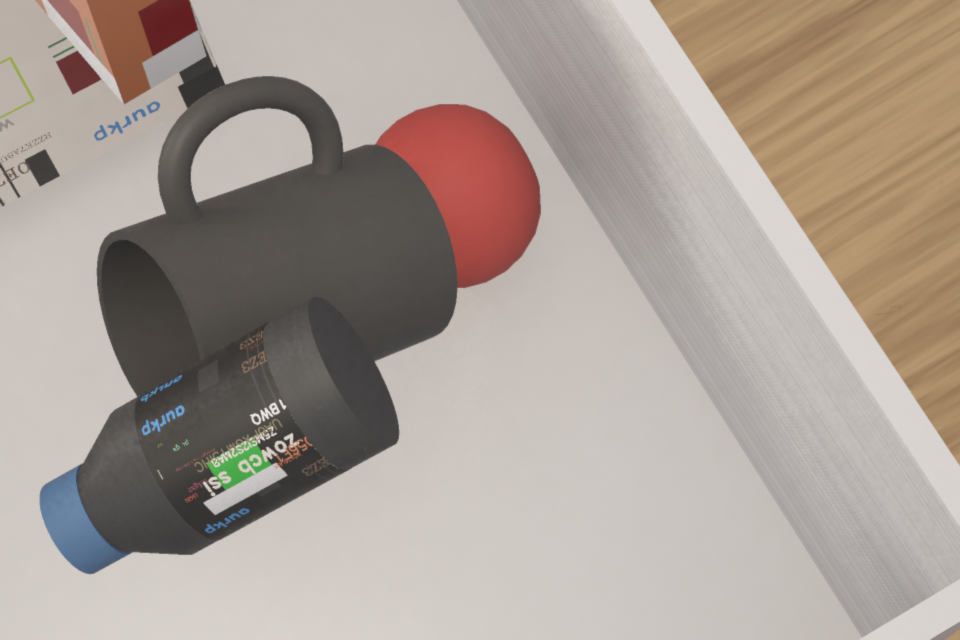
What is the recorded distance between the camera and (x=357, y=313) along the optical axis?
639 mm

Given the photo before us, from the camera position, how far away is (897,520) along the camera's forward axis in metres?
0.593

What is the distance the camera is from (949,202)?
2.466 feet

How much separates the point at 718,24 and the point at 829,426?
218 mm

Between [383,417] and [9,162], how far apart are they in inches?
8.18

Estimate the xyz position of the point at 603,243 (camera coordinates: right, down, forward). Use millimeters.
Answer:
(44, -27, 744)

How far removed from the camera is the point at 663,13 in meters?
0.774

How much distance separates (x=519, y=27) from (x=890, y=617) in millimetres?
231

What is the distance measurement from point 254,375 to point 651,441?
0.196 meters

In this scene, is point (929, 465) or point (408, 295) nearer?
point (929, 465)

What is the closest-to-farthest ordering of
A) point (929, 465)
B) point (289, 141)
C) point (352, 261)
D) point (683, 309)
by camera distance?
point (929, 465), point (352, 261), point (683, 309), point (289, 141)

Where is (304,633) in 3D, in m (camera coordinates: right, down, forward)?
(-0.060, 0.106, 0.703)

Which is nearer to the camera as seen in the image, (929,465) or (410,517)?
(929,465)

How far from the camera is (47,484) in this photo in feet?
1.979

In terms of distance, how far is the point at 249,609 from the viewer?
2.316 feet

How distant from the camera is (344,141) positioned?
0.756 meters

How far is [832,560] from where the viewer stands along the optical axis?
0.685 metres
